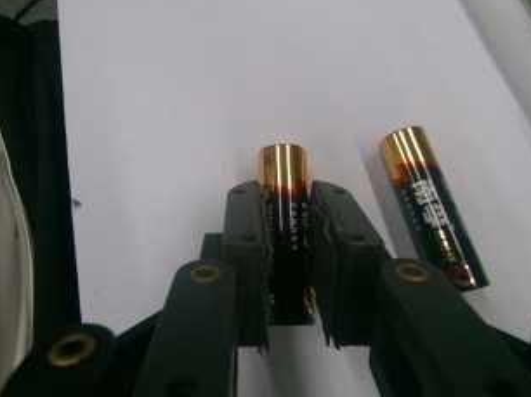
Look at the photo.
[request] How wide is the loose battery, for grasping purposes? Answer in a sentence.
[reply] I'd estimate 1.4 cm.
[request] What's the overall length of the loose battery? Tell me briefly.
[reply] Around 4.8 cm long.
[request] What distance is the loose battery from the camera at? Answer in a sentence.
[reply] The loose battery sits about 10.4 cm away.
